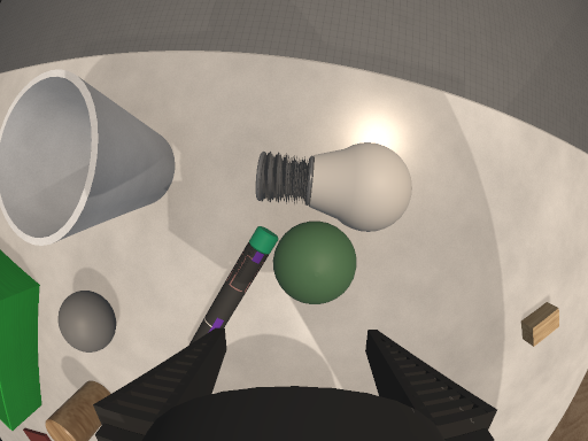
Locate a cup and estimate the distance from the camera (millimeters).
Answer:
(61, 157), 121 millimeters

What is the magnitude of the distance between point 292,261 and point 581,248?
249mm

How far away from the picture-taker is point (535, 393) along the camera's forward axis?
7.15 inches

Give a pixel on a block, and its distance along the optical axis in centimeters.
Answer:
[540,324], 15.8 centimeters

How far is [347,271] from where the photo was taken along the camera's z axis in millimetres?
134

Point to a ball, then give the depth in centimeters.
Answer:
(315, 262), 12.9 centimeters

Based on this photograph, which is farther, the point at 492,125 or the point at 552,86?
the point at 552,86

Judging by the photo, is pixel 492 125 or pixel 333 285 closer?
pixel 333 285

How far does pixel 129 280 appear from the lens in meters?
0.177

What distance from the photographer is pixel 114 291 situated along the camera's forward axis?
0.178m

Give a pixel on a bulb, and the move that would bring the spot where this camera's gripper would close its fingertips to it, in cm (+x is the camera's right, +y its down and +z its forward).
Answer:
(341,184), offset (2.0, -6.9, 0.8)

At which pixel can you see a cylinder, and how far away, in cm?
(77,415), 14.4 cm

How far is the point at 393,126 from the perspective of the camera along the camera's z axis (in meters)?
0.163

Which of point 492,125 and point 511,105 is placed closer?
point 492,125

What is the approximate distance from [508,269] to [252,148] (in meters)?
0.192

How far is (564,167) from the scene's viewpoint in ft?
0.529

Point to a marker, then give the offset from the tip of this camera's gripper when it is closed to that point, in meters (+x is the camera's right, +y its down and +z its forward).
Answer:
[238,280], offset (-0.032, -0.019, 0.039)

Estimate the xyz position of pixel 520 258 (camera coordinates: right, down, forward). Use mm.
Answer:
(164, 28, 169)

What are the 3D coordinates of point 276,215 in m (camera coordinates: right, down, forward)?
(-0.010, -0.003, 0.170)

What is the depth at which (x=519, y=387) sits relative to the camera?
0.181 meters

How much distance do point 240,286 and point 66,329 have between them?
0.118 metres

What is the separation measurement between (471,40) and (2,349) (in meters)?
1.472

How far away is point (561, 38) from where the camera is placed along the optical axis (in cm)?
85.8
